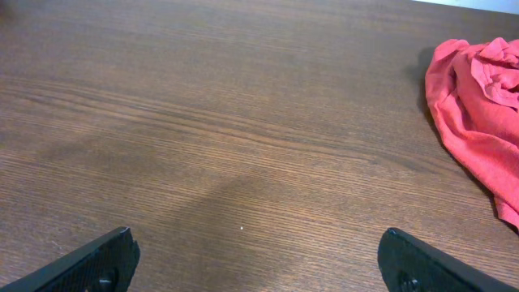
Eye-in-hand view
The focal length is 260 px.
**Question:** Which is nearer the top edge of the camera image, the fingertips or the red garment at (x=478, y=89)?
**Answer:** the red garment at (x=478, y=89)

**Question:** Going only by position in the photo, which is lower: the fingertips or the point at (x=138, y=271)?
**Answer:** the point at (x=138, y=271)

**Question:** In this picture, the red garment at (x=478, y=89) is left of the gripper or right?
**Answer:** right

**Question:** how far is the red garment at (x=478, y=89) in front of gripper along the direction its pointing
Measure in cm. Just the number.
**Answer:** 19.4

